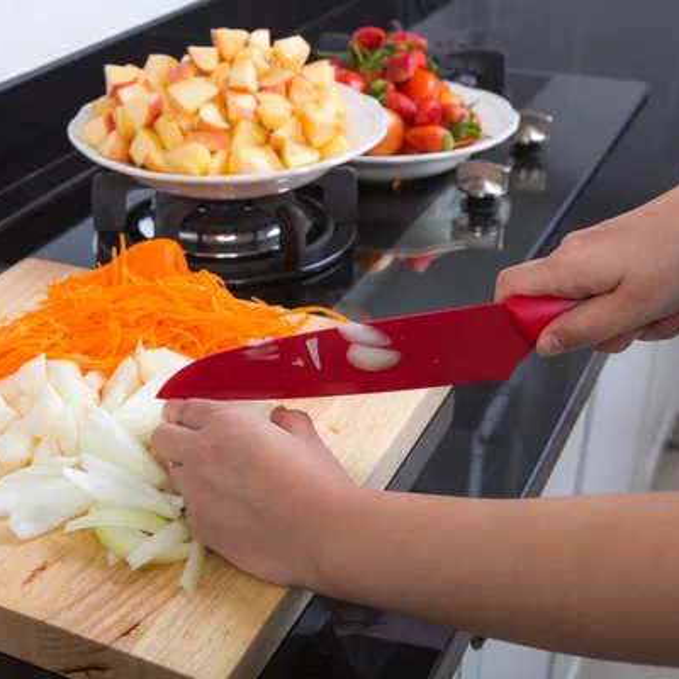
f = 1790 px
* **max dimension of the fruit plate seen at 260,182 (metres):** 0.20
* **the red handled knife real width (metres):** 0.04
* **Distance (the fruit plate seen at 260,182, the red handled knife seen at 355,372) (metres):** 0.25
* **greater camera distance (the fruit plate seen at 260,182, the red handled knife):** fruit plate
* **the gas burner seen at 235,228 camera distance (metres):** 1.31
